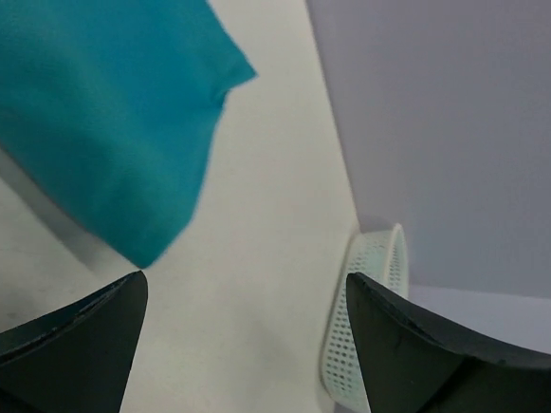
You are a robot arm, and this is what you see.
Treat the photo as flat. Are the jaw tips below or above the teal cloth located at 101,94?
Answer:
Below.
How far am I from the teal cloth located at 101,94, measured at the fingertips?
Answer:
4.0 in.
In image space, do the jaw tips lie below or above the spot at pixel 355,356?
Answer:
Above.
